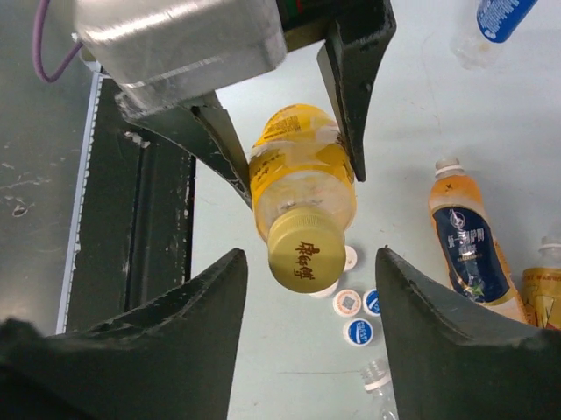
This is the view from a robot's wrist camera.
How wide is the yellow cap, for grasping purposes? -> 2.8 centimeters
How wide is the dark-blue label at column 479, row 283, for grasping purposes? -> 4.9 centimeters
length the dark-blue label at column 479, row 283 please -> 10.2 centimeters
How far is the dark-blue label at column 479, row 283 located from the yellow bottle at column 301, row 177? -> 28.2 centimeters
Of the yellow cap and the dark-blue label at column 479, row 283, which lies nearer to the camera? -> the yellow cap
